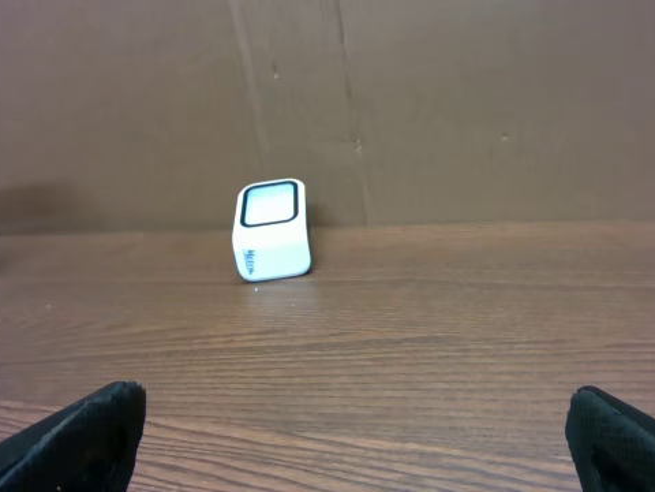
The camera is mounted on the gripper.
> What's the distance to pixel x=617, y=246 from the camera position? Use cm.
48.2 cm
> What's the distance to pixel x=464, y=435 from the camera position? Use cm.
29.6 cm
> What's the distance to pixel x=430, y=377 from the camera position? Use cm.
35.1 cm
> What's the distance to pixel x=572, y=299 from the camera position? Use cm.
40.8 cm
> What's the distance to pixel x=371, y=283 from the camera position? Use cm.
50.0 cm
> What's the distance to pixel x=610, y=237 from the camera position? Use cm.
50.4 cm
